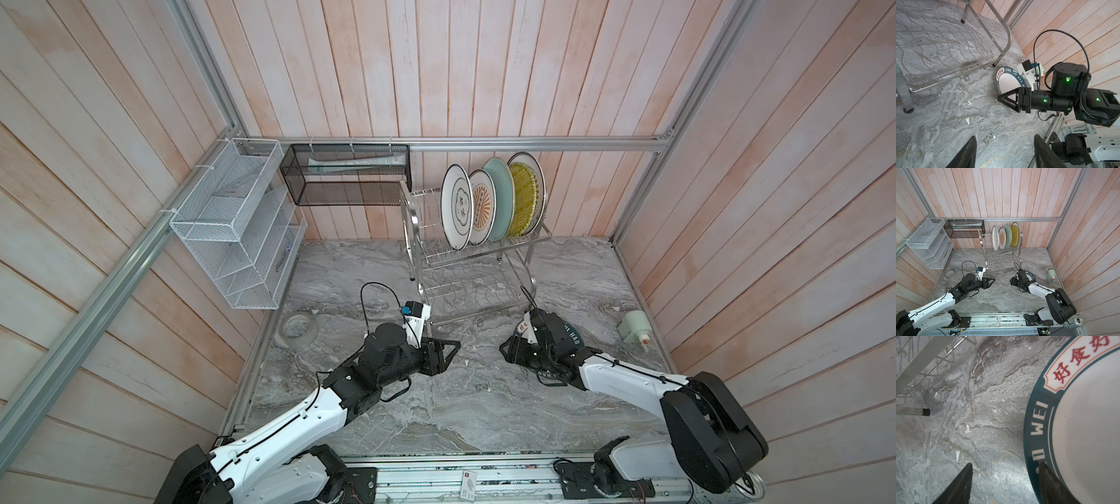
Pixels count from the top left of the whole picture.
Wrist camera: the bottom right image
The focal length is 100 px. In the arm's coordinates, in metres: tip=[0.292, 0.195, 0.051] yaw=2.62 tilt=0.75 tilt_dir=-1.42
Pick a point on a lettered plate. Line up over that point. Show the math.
Lettered plate: at (1105, 430)
Spot straight below the gripper: (1019, 456)
Offset right in the image ≈ 0.079 m
Offset up in the image ≈ 0.033 m
Image right, in the arm's axes = (cos(yaw), sin(yaw)) = (cos(2.62), sin(2.62)) = (-0.867, 0.498)
Image up, in the arm's axes = (-sin(yaw), cos(yaw)) = (-0.498, -0.867)
Move = offset right × image right + offset up × image up = 0.079 × (-0.867, 0.498) + 0.033 × (-0.498, -0.867) = (-0.085, 0.011) m
New position = tip + move = (0.292, 0.195) + (-0.085, 0.011) = (0.207, 0.206) m
Distance to move = √((-0.085)² + 0.011²) = 0.086 m
Lined up before the move (within 0.02 m)? 0.086 ≥ 0.02, so no
